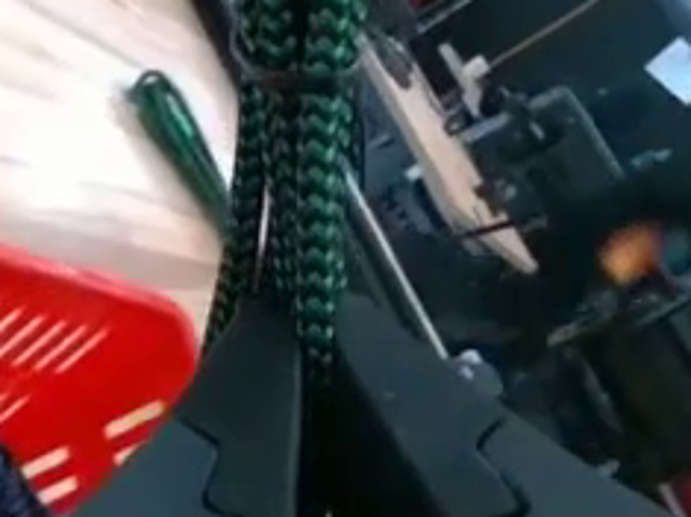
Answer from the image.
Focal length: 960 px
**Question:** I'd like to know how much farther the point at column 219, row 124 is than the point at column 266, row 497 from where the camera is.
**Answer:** 467 millimetres

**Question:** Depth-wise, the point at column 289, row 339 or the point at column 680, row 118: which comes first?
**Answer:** the point at column 289, row 339

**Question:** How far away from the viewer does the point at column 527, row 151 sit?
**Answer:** 2263 millimetres

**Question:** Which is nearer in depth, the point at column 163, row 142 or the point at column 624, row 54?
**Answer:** the point at column 163, row 142

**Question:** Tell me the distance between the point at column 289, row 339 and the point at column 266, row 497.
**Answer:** 30 millimetres

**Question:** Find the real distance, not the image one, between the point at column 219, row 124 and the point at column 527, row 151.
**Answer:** 1807 millimetres

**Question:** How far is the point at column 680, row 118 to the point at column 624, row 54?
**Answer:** 423 millimetres

